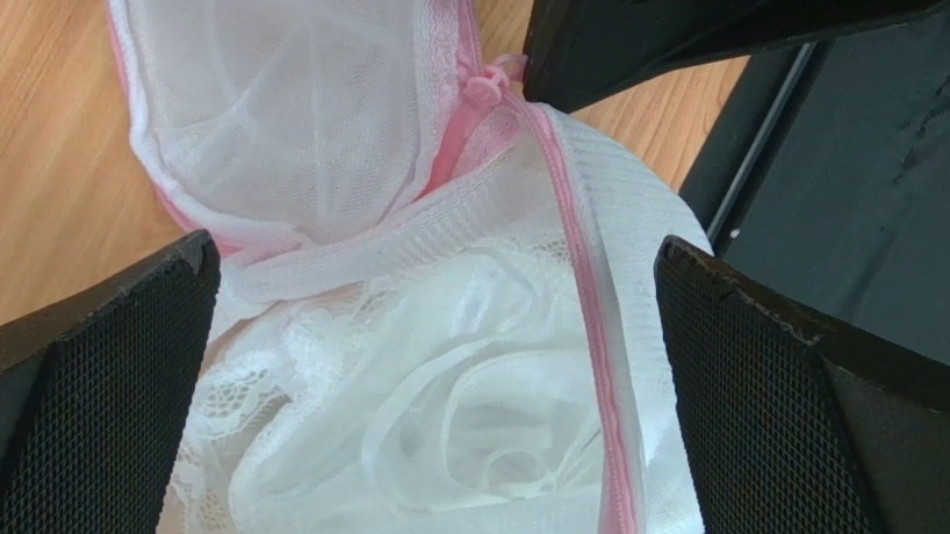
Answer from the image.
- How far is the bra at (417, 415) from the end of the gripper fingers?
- 110 millimeters
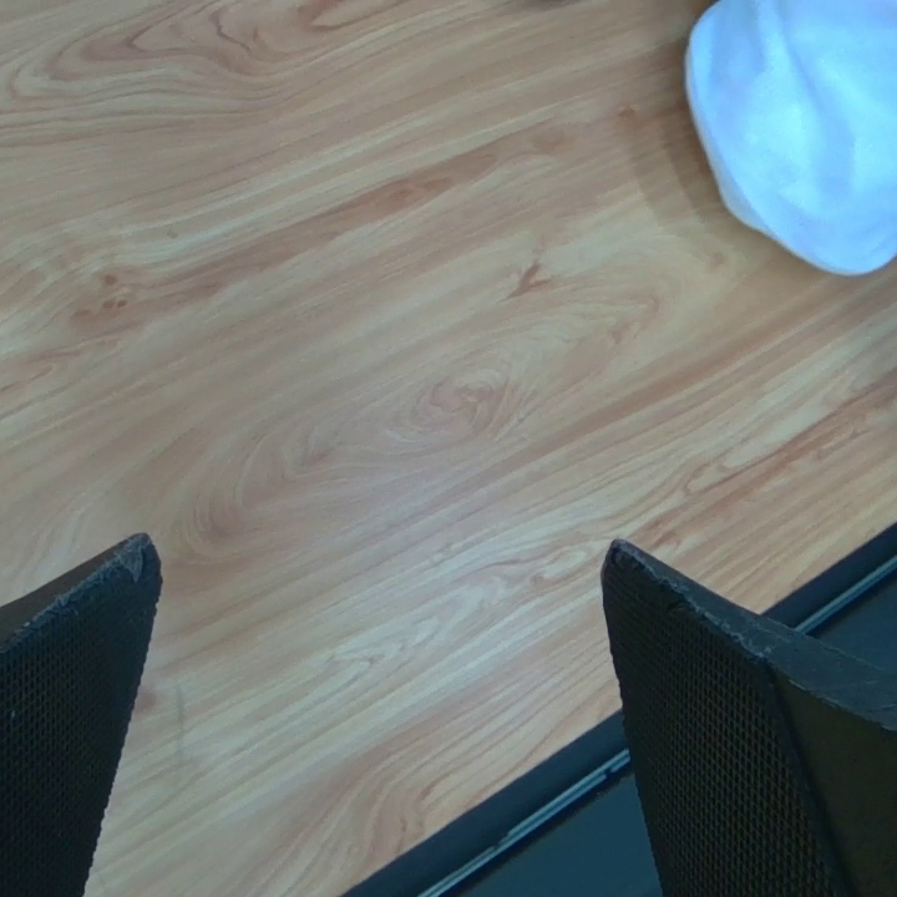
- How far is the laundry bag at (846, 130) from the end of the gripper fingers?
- 339 millimeters
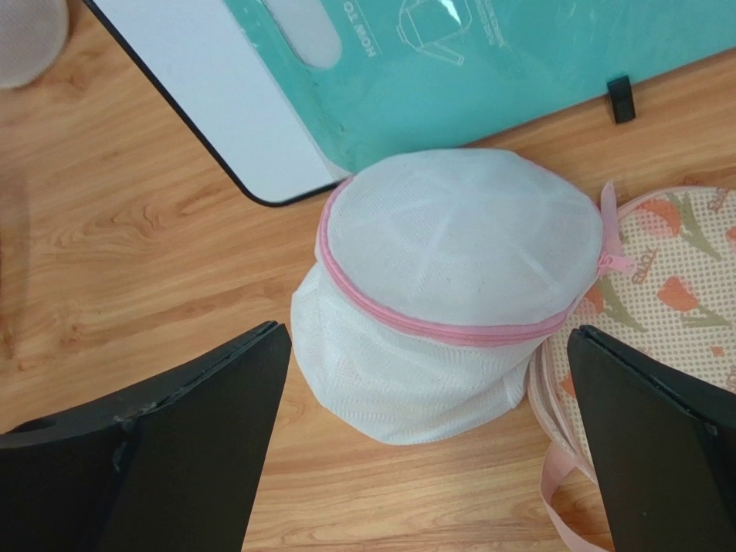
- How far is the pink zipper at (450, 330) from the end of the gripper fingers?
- 83 millimeters
